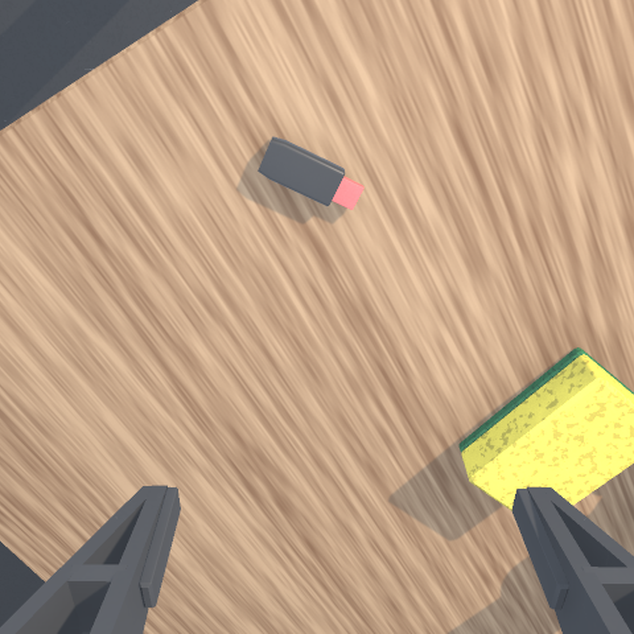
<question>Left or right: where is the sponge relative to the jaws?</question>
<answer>right</answer>
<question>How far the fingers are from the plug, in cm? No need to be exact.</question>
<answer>18 centimeters</answer>
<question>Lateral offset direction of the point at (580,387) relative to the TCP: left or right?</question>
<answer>right</answer>
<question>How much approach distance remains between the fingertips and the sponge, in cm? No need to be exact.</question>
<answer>15 centimeters</answer>
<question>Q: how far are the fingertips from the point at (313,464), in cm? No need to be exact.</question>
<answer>25 centimeters</answer>
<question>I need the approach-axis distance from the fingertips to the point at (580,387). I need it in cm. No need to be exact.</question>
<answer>16 centimeters</answer>
